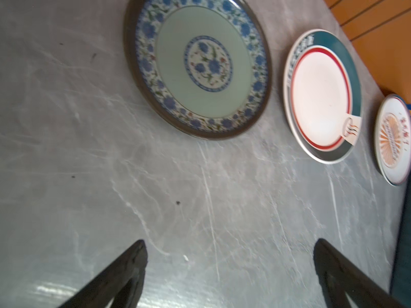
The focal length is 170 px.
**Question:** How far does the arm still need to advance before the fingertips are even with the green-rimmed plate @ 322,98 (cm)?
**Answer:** 21.3 cm.

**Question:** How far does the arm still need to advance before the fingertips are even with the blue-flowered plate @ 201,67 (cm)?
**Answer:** 14.0 cm.

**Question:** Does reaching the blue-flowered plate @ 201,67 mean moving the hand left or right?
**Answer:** Left.

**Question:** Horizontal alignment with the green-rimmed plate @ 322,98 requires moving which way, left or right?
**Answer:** Right.

